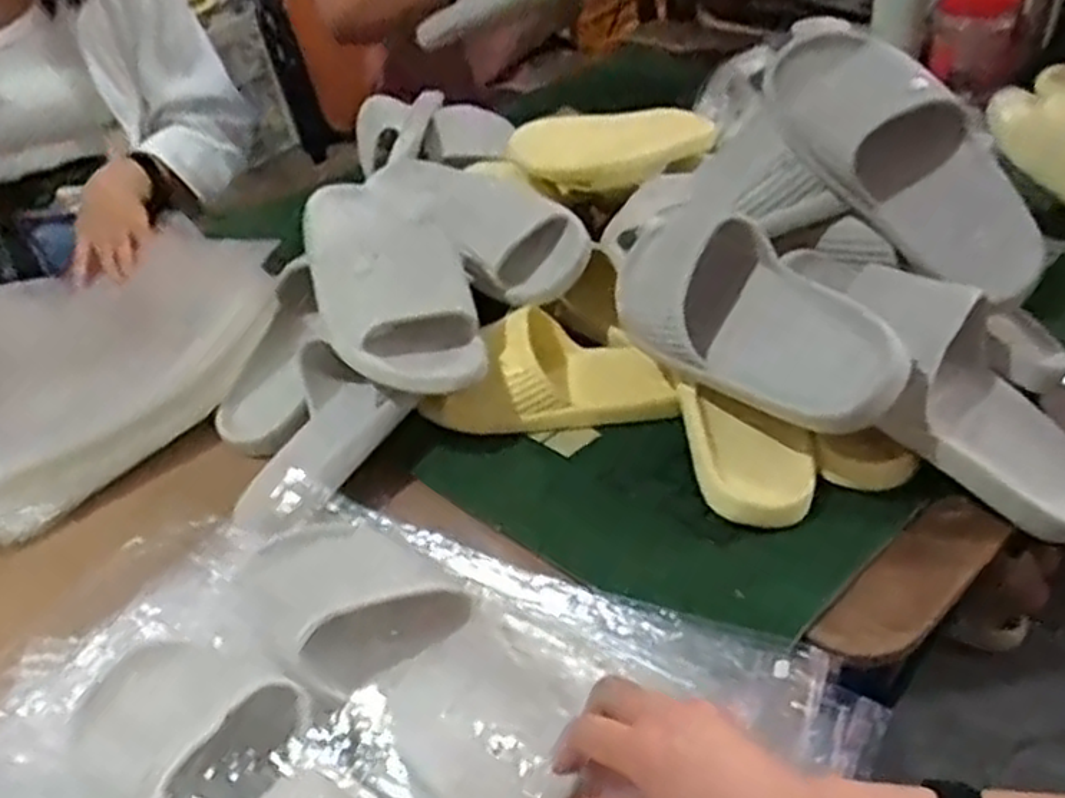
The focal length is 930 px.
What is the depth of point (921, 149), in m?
0.663
